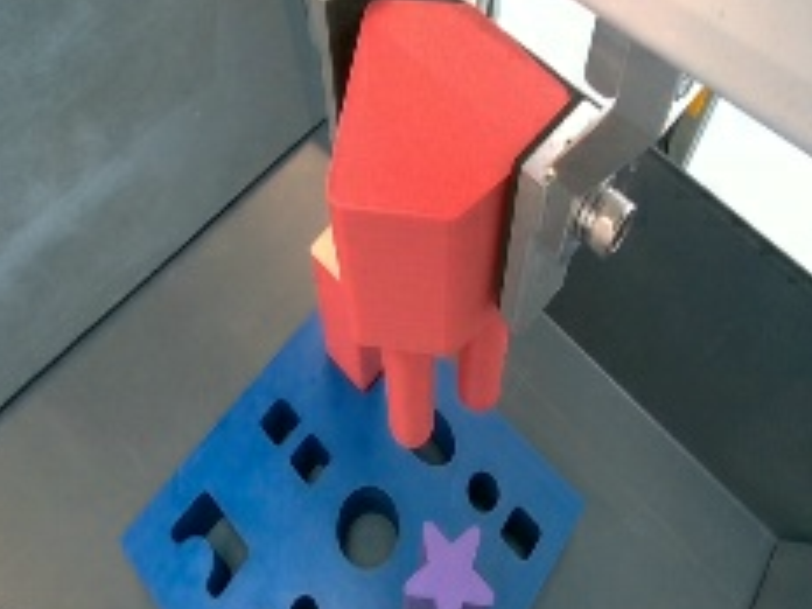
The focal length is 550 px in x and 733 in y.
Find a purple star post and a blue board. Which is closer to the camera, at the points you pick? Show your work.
Purple star post: at (446, 600), depth ≈ 26.3 cm
Blue board: at (267, 551), depth ≈ 36.8 cm
Comparison: 26.3 < 36.8
Answer: purple star post
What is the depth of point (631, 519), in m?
0.43
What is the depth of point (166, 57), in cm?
50.6
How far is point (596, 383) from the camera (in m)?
0.48
